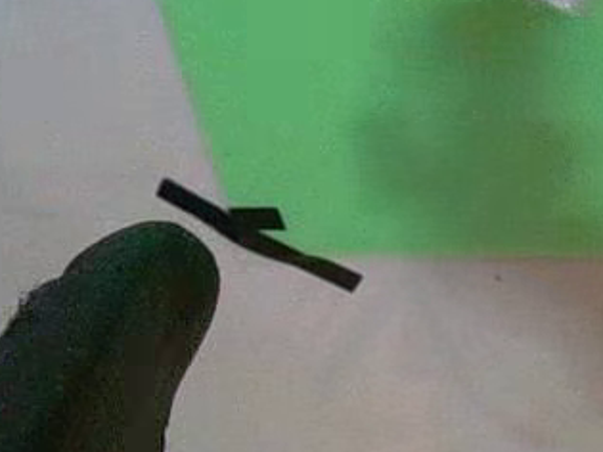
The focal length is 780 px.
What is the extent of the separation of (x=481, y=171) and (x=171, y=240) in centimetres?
30.9

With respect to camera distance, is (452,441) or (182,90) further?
(452,441)

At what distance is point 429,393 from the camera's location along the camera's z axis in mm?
509

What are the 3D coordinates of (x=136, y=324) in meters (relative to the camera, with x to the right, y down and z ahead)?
(-0.016, 0.010, 0.080)

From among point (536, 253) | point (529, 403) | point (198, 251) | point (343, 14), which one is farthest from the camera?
point (529, 403)

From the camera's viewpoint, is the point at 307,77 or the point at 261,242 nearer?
the point at 307,77

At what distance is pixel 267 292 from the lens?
47.9 cm

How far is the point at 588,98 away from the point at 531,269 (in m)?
0.11

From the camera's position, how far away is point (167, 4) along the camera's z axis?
364 millimetres

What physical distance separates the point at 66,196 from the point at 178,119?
9.8cm

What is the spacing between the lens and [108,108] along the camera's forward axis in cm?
41.3

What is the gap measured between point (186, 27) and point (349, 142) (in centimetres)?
9.5

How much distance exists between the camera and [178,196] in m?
0.44

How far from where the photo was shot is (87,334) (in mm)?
74

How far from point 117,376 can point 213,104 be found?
0.33 meters

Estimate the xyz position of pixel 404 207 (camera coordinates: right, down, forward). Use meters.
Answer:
(0.055, -0.009, 0.411)

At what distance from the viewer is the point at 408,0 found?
1.097 feet

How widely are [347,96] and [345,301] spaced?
0.14 metres

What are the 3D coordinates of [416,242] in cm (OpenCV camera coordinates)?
(6.3, 0.9, 42.5)

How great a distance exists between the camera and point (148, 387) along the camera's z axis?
0.269 feet

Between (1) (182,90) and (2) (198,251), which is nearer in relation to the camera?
(2) (198,251)

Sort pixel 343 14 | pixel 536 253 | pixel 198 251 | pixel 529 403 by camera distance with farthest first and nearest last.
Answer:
pixel 529 403
pixel 536 253
pixel 343 14
pixel 198 251

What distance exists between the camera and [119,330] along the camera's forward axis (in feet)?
0.25
